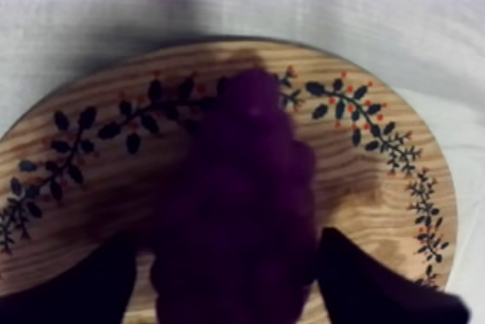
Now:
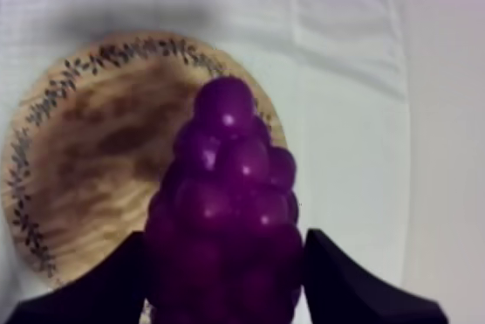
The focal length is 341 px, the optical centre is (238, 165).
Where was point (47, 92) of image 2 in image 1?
[18, 185]
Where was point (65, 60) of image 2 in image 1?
[58, 113]
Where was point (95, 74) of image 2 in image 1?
[136, 153]
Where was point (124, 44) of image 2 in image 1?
[220, 83]
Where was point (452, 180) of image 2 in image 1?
out of view
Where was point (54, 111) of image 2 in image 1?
[39, 226]
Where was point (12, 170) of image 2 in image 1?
out of view
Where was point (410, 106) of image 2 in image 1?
out of view
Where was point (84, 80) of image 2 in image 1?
[106, 166]
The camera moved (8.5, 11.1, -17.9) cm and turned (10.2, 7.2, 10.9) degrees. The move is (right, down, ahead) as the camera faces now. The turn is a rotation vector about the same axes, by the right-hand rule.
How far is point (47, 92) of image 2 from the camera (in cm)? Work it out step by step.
Match in image 1: (18, 185)
Lens distortion: too large to triangulate
Estimated depth: about 27.3 cm
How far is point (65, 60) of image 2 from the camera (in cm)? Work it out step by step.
Match in image 1: (58, 113)
Lens distortion: too large to triangulate
Estimated depth: about 27.6 cm
